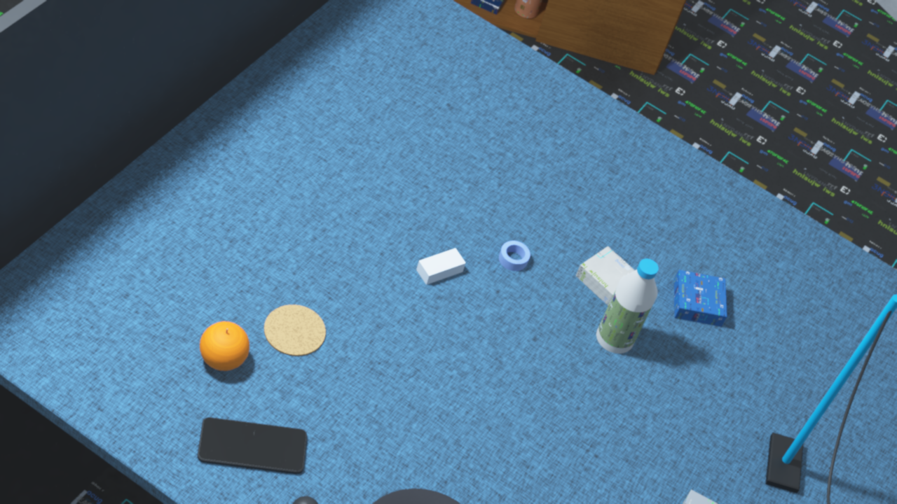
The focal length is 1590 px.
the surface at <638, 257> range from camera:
2.67 meters
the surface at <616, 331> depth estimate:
2.50 meters
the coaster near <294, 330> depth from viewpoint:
2.44 meters
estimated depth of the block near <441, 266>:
2.55 meters
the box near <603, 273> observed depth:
2.59 meters
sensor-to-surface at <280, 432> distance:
2.31 meters
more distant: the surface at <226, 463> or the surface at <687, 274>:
The surface at <687, 274>
